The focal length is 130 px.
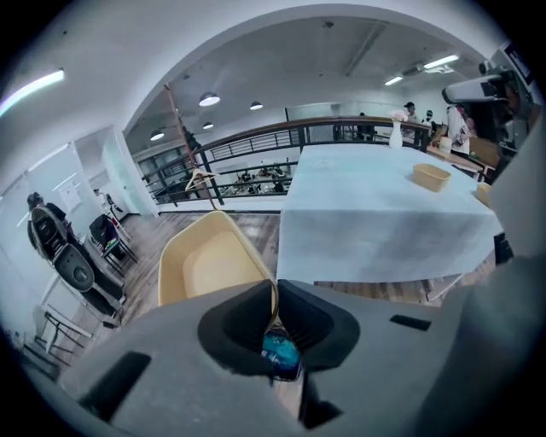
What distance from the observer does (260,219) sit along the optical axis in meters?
1.524

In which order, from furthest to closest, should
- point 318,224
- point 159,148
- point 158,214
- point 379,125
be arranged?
point 159,148 → point 158,214 → point 379,125 → point 318,224

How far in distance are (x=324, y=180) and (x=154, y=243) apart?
2379 mm

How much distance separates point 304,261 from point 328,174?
0.933ft

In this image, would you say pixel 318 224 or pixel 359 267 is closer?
pixel 318 224

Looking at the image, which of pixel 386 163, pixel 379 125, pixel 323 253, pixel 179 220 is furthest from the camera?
pixel 179 220

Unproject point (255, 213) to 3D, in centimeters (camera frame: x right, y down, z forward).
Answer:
(-22.4, -3.3, 164.9)

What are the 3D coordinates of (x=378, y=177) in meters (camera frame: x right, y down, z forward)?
(0.323, -0.118, 0.321)

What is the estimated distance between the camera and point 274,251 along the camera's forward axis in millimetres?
1098

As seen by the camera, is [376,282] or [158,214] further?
[158,214]

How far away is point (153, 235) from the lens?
1766 mm

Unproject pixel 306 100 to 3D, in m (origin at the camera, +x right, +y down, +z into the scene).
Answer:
(1.513, -5.193, 4.485)

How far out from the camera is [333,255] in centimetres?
30.3

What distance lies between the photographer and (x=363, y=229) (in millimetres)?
239

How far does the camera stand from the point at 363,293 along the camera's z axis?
0.644 meters

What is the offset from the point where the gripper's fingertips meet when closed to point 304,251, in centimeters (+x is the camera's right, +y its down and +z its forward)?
(7.0, 3.4, 20.1)

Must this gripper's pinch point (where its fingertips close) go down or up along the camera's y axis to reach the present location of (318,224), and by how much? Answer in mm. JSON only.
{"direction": "up", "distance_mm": 37}

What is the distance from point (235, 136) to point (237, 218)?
0.978m

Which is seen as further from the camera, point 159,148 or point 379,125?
point 159,148

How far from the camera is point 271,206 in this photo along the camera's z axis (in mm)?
1592

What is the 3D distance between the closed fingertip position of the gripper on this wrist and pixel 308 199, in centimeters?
21.2

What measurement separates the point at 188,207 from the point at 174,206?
0.587m

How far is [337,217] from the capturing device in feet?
0.790

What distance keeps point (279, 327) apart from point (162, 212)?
3.406 metres

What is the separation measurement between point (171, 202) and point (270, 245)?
9.328 ft

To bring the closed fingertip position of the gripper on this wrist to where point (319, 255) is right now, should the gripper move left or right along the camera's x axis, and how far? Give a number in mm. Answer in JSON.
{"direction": "right", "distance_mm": 112}

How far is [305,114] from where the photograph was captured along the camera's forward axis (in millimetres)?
5316
